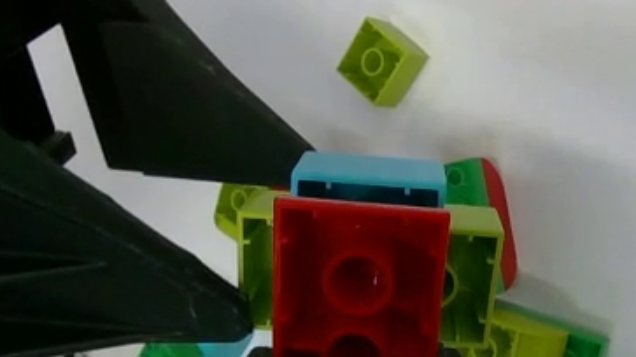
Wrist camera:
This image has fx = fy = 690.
Q1. After a quarter turn clockwise of the image, which of the green brick located at (x=381, y=63) or the red lego located at (x=358, y=265) lies closer to the right edge?
A1. the green brick

Q2. If you pan a magnifier upward starting at the photo's bottom edge, which of the green brick located at (x=381, y=63) or the red lego located at (x=358, y=265) does it pass over first?
A2. the red lego

Q3. Which wording, closer to or farther from, turns 'the red lego located at (x=358, y=265) is ___ the lens than the green brick located at (x=381, y=63)' into an incorrect statement?
A3. farther from

Q4. Pulled directly away from the camera, would the red lego located at (x=358, y=265) lead the way ahead of the green brick located at (x=381, y=63)?
A4. no

